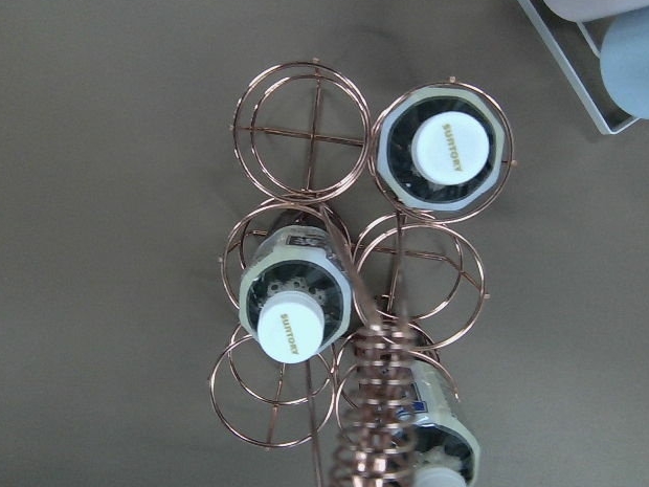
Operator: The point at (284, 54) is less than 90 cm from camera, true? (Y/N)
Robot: Y
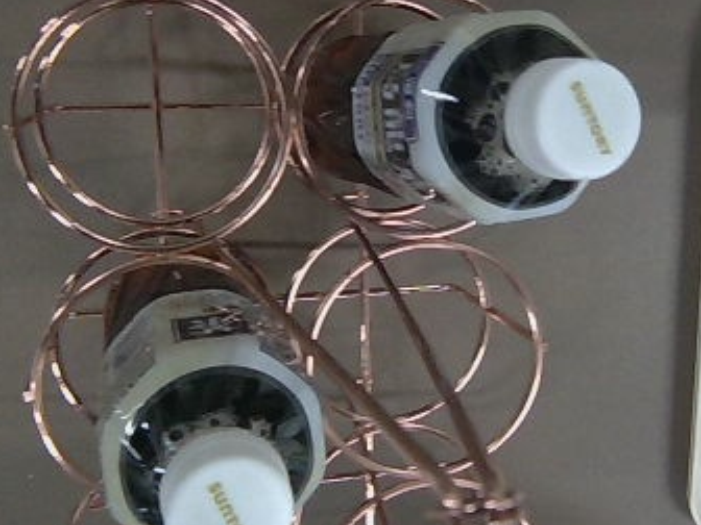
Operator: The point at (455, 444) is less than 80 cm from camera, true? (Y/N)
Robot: Y
